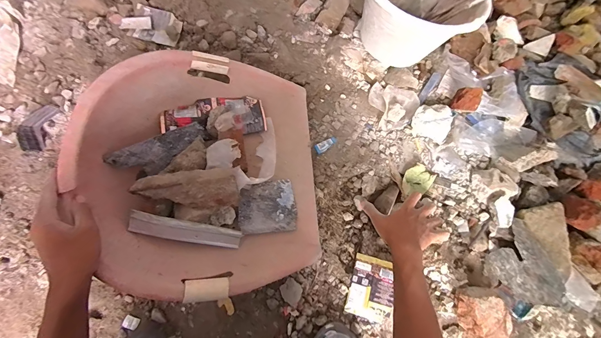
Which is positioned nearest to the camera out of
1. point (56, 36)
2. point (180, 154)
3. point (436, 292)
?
point (180, 154)

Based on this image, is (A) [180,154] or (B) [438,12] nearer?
(A) [180,154]

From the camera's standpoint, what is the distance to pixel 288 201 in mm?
573

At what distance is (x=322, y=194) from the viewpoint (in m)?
0.596

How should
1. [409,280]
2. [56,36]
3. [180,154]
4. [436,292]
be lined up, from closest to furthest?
[409,280]
[180,154]
[436,292]
[56,36]

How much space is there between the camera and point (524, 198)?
608 mm

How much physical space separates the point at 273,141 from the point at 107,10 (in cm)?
54.1

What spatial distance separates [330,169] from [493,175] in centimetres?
35.5

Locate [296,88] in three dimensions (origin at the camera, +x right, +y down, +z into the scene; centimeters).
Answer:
(-0.8, -17.7, 61.9)

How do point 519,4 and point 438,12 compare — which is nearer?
point 438,12

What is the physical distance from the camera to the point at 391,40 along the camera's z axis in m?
0.585

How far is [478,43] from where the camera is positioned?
690mm

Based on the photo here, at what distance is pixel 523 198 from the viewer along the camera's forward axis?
23.97 inches

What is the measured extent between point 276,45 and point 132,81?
0.345 meters

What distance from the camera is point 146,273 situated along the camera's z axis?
0.436 meters

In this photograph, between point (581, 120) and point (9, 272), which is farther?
point (581, 120)

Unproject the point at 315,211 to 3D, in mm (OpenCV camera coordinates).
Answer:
(31, 85, 569)

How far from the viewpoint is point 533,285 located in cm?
55.0

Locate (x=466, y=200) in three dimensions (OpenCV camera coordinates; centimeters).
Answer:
(37.4, 7.2, 63.0)

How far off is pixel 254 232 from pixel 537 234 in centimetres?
57.6

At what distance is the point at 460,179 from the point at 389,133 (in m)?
0.188

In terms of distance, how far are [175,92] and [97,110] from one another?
15.6cm

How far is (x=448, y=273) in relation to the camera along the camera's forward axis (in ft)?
1.964
